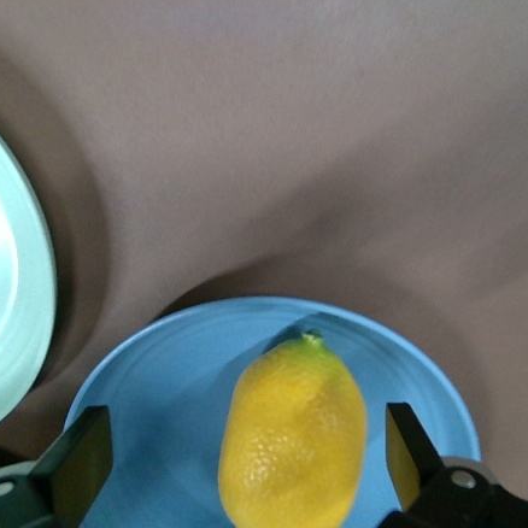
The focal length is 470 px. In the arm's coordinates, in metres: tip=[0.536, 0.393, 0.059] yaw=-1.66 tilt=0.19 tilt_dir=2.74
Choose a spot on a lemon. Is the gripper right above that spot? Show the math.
Lemon: pixel (295, 438)
Where the gripper would land: (262, 334)
Offset right in the image: about 0.016 m
Offset up in the image: about -0.020 m
Image right, in the arm's axes = (cos(yaw), sin(yaw)) = (cos(-1.66), sin(-1.66)) = (-0.089, -0.996)
Image up, in the arm's axes = (-sin(yaw), cos(yaw)) = (0.996, -0.089)
Move = offset right * image right + offset up * image up = 0.016 * (-0.089, -0.996) + (-0.020) * (0.996, -0.089) = (-0.021, -0.014) m
New position = tip + move = (0.536, 0.393) + (-0.021, -0.014) = (0.515, 0.379) m
Distance to move = sqrt((-0.021)^2 + (-0.014)^2) = 0.025 m
Lined up (within 0.02 m)? 0.025 >= 0.02, so no
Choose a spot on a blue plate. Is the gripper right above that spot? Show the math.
Blue plate: pixel (163, 389)
Where the gripper would land: (262, 334)
Offset right in the image: about -0.051 m
Offset up in the image: about -0.034 m
Image right, in the arm's axes = (cos(yaw), sin(yaw)) = (cos(-1.66), sin(-1.66)) = (-0.089, -0.996)
Image up, in the arm's axes = (-sin(yaw), cos(yaw)) = (0.996, -0.089)
Move = offset right * image right + offset up * image up = -0.051 * (-0.089, -0.996) + (-0.034) * (0.996, -0.089) = (-0.029, 0.054) m
New position = tip + move = (0.536, 0.393) + (-0.029, 0.054) = (0.507, 0.447) m
Distance to move = sqrt((-0.029)^2 + 0.054^2) = 0.061 m
Lined up (within 0.02 m)? 0.061 >= 0.02, so no
